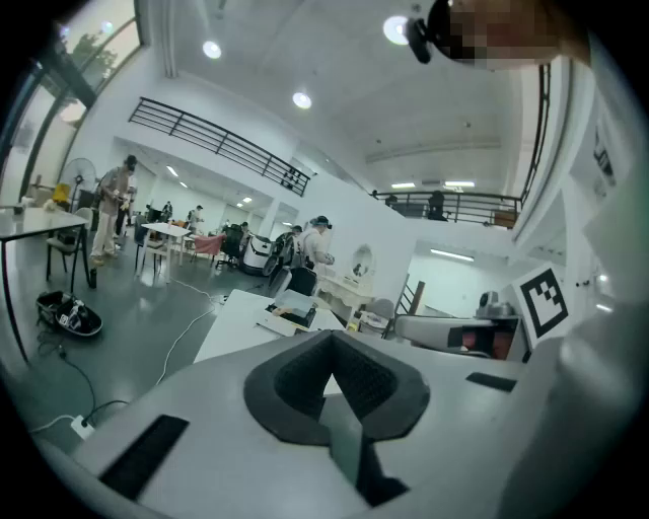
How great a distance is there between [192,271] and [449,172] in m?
8.55

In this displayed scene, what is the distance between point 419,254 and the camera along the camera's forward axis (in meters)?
4.19

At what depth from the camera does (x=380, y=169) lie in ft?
20.45

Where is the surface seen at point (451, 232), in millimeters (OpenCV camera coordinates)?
(3109, -639, 3203)

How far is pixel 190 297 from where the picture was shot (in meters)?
1.68

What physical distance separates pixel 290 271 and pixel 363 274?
1422mm

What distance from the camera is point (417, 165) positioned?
510.2 centimetres

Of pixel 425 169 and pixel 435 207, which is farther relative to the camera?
pixel 425 169

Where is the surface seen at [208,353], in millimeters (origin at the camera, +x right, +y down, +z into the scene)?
(-373, 299, 362)

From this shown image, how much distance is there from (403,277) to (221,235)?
3.81 m

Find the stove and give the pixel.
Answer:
(290, 309)

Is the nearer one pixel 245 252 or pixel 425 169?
pixel 245 252

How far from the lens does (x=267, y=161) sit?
13.189ft

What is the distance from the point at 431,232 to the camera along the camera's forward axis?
139.31 inches

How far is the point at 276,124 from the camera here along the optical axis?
12.429 ft

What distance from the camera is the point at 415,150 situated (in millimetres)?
4491

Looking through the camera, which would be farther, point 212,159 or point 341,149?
point 341,149

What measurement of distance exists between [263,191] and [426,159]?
5911 mm
